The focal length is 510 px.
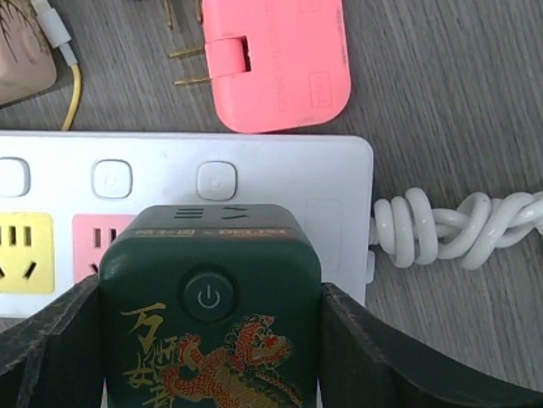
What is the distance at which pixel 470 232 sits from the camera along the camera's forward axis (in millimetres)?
204

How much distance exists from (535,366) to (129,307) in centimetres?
20.6

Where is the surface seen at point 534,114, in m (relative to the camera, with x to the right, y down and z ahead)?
(0.113, -0.038, 0.232)

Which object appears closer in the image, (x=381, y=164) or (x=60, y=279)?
(x=60, y=279)

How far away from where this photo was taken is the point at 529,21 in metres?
0.228

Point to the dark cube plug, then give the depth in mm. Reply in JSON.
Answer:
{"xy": [210, 296], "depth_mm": 124}

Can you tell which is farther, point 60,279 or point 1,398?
point 60,279

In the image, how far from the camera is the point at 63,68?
224mm

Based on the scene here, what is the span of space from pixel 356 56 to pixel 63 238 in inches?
5.73

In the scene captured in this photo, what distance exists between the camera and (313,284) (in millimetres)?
129

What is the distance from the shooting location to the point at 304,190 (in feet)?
0.654

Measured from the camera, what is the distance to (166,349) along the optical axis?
0.126 metres

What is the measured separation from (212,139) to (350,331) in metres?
0.114

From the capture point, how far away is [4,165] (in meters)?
0.195

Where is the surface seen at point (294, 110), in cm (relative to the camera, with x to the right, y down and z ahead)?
(0.9, -3.8, 21.3)

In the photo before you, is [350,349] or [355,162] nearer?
[350,349]

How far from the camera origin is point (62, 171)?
0.644 feet

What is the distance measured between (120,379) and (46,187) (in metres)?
0.101
